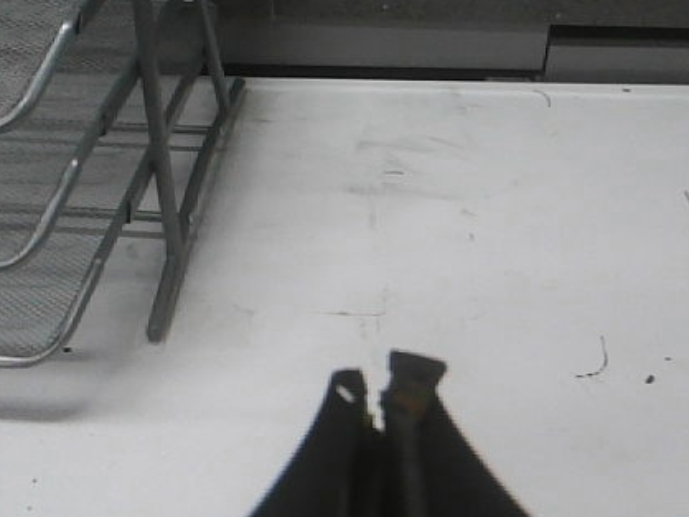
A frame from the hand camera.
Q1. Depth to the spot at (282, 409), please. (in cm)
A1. About 43.5 cm.

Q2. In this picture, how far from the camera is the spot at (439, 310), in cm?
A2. It's 48.5 cm away.

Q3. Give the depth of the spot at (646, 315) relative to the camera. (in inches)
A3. The camera is 18.9 in from the spot at (646, 315).

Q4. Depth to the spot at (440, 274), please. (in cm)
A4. 50.9 cm or so.

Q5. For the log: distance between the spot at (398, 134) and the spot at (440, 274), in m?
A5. I get 0.157 m.

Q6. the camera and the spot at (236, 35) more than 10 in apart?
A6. Yes.

